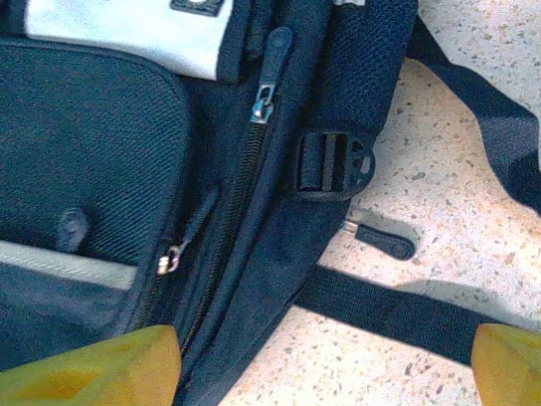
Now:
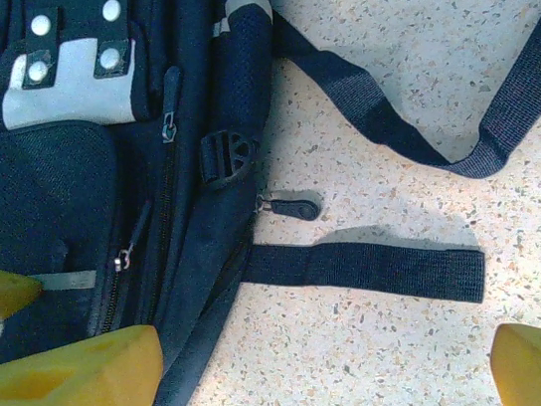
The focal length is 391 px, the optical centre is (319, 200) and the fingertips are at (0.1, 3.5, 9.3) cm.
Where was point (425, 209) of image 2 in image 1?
out of view
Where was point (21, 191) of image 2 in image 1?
[31, 124]
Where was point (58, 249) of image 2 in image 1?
[73, 220]
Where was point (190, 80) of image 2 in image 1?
[301, 50]
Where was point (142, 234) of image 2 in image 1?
[199, 230]
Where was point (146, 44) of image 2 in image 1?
out of view
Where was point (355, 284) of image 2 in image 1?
[439, 349]
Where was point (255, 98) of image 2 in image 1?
[380, 98]
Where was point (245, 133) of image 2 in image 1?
[365, 142]
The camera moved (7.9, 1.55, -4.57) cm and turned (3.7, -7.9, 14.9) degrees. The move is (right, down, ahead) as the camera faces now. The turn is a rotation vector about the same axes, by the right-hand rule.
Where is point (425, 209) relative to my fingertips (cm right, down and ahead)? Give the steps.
Match in image 1: out of view, so can't triangulate
Depth ~ 20.3 cm
Right of the camera = (x - centre x) * depth / focal length = (425 - 319) * 20.3 / 391 = 5.5 cm
Down from the camera = (y - centre y) * depth / focal length = (209 - 200) * 20.3 / 391 = 0.5 cm
From the fingertips = (right, down, depth) - fingertips = (5.5, 0.5, 20.3) - (0.1, 3.5, 9.3) = (5.4, -3.0, 11.0) cm
Would closing now pinch that exact spot? no
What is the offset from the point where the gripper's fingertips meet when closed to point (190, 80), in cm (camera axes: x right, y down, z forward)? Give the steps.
Match in image 1: (301, 50)
Lens distortion: small
Without the rotation = (301, 50) rotated by (-3.7, 7.9, -14.9) degrees = (320, 81)
Shift in x = 320 - 190 = 130 px
Pixels from centre = 320 - 319 = 1 px
Depth = (focal length * move right - pixels from centre * move ahead) / shift = (391 * 7.9 - 1 * (-4.57)) / 130 = (3088.9 - (-4.57)) / 130 = 3093.47 / 130 = 23.8 cm
Right of the camera = (x - centre x) * depth / focal length = (190 - 319) * 23.8 / 391 = -7.9 cm
Down from the camera = (y - centre y) * depth / focal length = (80 - 200) * 23.8 / 391 = -7.3 cm
From the fingertips = (right, down, depth) - fingertips = (-7.9, -7.3, 23.8) - (0.1, 3.5, 9.3) = (-8.0, -10.8, 14.5) cm
Would closing now pinch that exact spot? no
